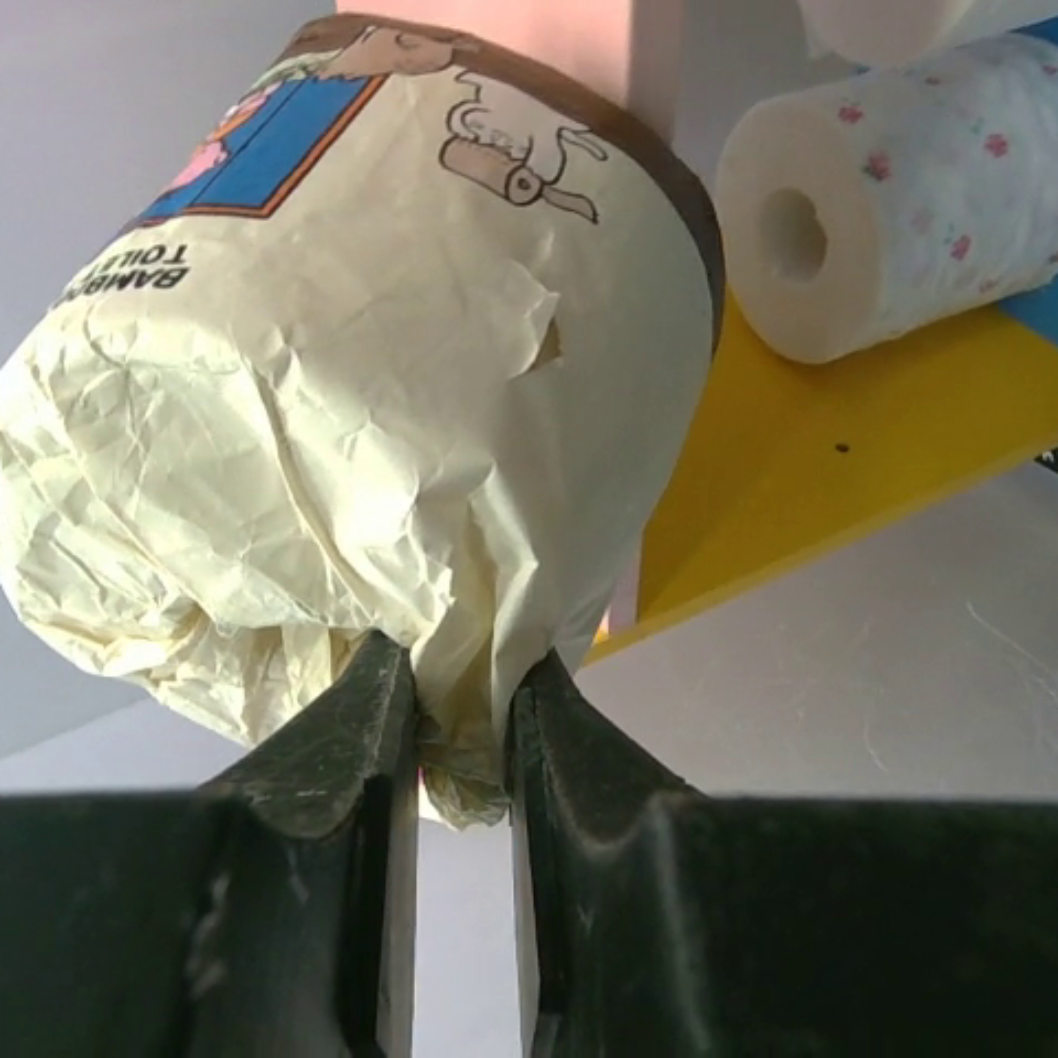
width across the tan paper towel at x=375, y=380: 90 mm
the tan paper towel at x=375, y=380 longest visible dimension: 128 mm
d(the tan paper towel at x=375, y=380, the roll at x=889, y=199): 284 mm
